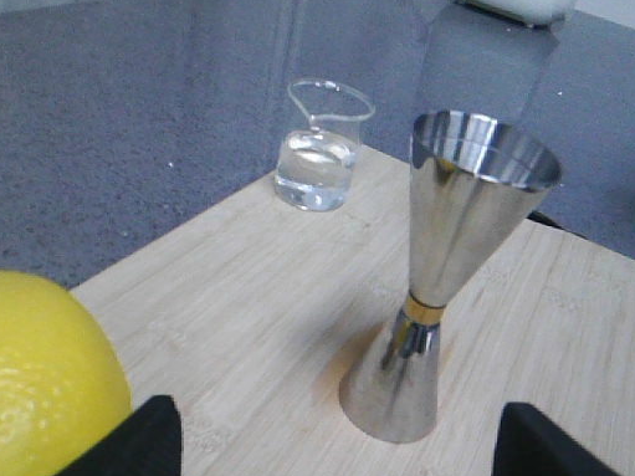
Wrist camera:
> How far must I push the gripper forward so the fingertips line up with the lemon @ column 14, row 392 (cm)? Answer in a sentence.
The axial distance from the jaws to the lemon @ column 14, row 392 is 3.3 centimeters.
> does the gripper need to shift right to line up with the lemon @ column 14, row 392
No.
> Along the gripper's forward direction, how far do the fingertips have left to the jigger @ column 443, row 274 (cm)? Answer in a sentence.
Ignoring sideways offset, the jigger @ column 443, row 274 is ahead of the fingertips along the tool axis by 8.9 centimeters.
> The jigger @ column 443, row 274, left or right of the fingertips, and how much (cm)? Answer in a sentence.
Centering the tool tip on the jigger @ column 443, row 274 calls for a sideways translation of 3.4 centimeters right.
